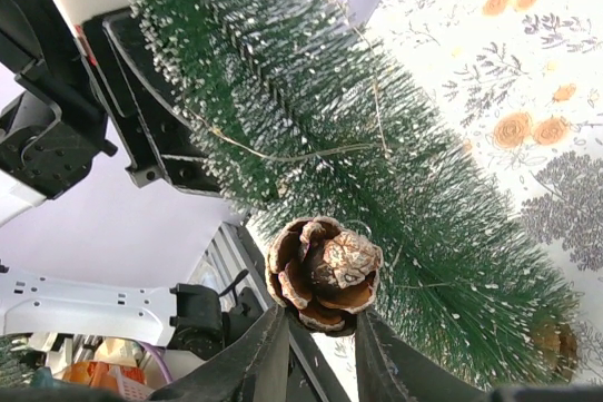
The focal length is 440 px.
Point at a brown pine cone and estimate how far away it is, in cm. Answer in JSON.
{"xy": [324, 266], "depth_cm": 12.8}
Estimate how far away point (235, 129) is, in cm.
16.6
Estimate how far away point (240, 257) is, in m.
0.791
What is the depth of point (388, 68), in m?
0.174
